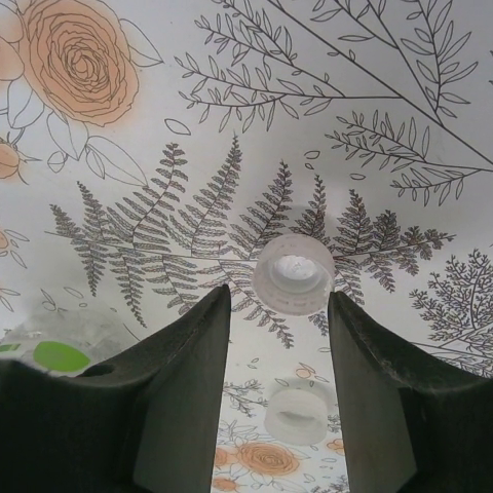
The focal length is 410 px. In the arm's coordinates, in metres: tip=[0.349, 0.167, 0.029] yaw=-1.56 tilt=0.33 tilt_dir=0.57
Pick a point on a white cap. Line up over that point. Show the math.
White cap: pixel (294, 272)
Where the gripper would land: (278, 296)
Offset right in the image ~ 0.004 m
Offset up in the image ~ 0.006 m
Image right, in the arm's axes = (cos(yaw), sin(yaw)) = (cos(-1.56), sin(-1.56)) = (0.011, -1.000)
Image up, in the arm's axes = (-sin(yaw), cos(yaw)) = (1.000, 0.011)
Move = offset right * image right + offset up * image up = 0.004 * (0.011, -1.000) + 0.006 * (1.000, 0.011) = (0.006, -0.004) m
Target = tip + move = (0.349, 0.167) + (0.006, -0.004) = (0.355, 0.163) m
Distance to move = sqrt(0.006**2 + (-0.004)**2) = 0.007 m
Lined up already (within 0.02 m)? 0.007 < 0.02, so yes
